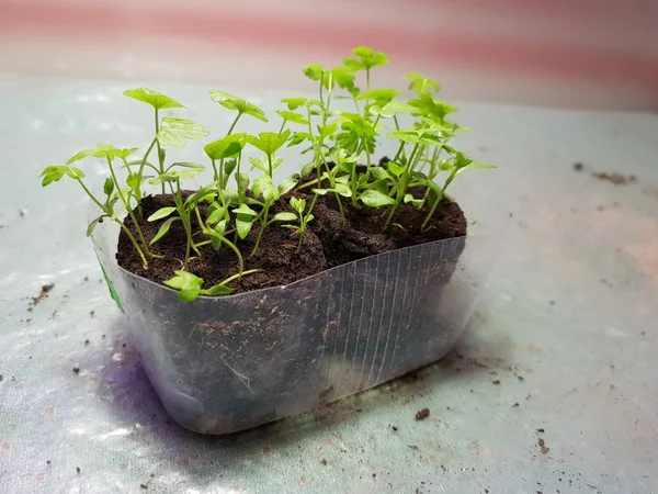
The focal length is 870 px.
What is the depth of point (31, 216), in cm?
37.3
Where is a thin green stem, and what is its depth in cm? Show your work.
Position in the image: (128, 209)
Edges: (106, 156), (149, 255)
Size in the image = sqrt((149 - 106)^2 + (255 - 156)^2) = 108 px
Real size: about 3.5 cm
Depth = focal length * real size / size in the image = 870 * 3.5 / 108 = 28.2 cm
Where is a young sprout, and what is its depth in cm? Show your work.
Position in the image: (195, 285)
Edges: (162, 283), (259, 270)
Size in the image = sqrt((259 - 162)^2 + (283 - 270)^2) = 98 px
Real size: about 2.8 cm
Depth = focal length * real size / size in the image = 870 * 2.8 / 98 = 24.9 cm
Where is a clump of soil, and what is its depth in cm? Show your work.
Position in the image: (284, 243)
Edges: (116, 256), (465, 223)
Size in the image = sqrt((465 - 116)^2 + (256 - 223)^2) = 351 px
Real size: about 11.9 cm
Depth = focal length * real size / size in the image = 870 * 11.9 / 351 = 29.5 cm
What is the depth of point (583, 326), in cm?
36.0
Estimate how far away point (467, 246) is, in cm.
31.3
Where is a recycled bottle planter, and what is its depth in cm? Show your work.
Position in the image: (297, 333)
Edges: (143, 356), (475, 296)
Size in the image = sqrt((475 - 143)^2 + (356 - 296)^2) = 337 px
Real size: about 11.3 cm
Depth = focal length * real size / size in the image = 870 * 11.3 / 337 = 29.2 cm
